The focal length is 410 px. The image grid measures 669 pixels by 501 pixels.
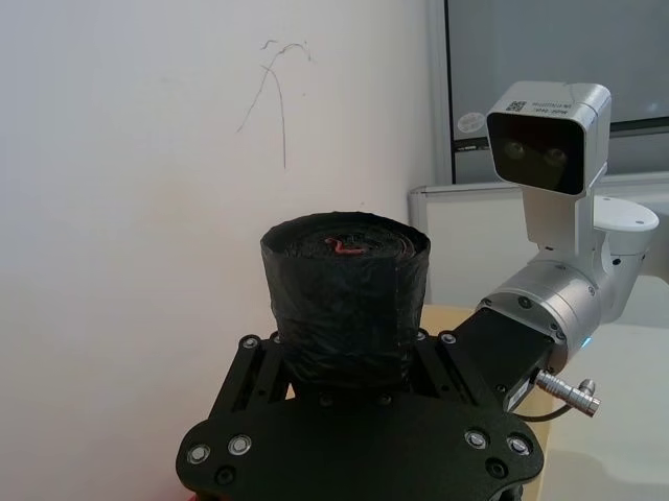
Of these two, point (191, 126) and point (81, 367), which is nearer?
point (81, 367)

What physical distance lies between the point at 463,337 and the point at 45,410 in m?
0.251

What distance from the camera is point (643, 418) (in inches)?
18.88

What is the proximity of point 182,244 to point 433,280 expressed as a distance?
539 mm

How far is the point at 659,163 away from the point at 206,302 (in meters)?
0.837

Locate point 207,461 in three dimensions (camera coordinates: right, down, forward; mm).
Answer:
(-31, 51, 100)

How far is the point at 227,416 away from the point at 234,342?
0.295 metres

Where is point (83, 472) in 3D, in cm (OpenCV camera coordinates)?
(-16.6, 14.6, 26.9)

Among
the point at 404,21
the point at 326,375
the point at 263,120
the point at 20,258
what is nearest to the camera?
the point at 326,375

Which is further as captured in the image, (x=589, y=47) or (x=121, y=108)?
(x=589, y=47)

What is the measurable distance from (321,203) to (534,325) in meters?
0.343

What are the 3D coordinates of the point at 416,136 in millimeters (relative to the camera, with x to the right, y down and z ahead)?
(164, -230, 813)

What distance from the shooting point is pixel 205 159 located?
0.354 meters

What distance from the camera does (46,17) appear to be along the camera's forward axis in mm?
243

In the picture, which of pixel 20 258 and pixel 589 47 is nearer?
pixel 20 258

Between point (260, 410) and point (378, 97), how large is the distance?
62.0cm

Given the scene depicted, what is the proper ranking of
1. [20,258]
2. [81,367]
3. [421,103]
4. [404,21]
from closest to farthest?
[20,258] → [81,367] → [404,21] → [421,103]

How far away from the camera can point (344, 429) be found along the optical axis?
0.110 m

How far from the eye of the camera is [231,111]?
1.244 feet

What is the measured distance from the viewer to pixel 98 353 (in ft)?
0.914

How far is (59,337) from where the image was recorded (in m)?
0.255

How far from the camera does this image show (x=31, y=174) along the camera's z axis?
23.9 cm

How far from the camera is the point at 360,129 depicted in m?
0.603
